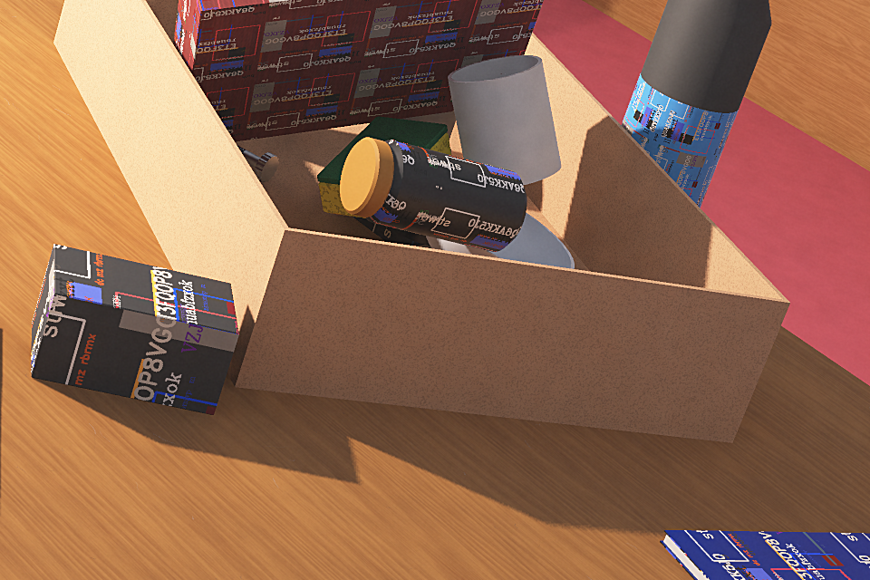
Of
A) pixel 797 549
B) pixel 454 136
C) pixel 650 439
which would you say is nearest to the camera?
pixel 797 549

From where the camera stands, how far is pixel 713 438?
1789 millimetres

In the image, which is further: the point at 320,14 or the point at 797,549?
the point at 320,14

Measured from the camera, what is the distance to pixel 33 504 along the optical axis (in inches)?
55.38

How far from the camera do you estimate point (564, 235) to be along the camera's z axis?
206.2 centimetres

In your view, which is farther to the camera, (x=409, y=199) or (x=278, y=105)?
(x=278, y=105)

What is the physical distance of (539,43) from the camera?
214.7cm

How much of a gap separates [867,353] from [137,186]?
225.2cm

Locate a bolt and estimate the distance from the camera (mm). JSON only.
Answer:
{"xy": [261, 164], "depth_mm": 1952}

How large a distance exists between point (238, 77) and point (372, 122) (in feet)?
0.420

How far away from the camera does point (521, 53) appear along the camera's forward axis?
6.286 feet

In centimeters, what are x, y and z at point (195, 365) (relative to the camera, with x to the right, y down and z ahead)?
(-15.5, 4.9, 155.8)

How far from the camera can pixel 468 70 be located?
6.213ft

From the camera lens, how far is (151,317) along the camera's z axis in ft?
5.047

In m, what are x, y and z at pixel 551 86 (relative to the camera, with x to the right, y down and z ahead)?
(0.102, -0.179, 2.116)

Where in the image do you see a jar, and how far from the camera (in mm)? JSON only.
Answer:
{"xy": [433, 194], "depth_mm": 1702}

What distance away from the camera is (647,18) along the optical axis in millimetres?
5183

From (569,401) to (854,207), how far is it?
294.7cm

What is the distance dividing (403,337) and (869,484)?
398 millimetres
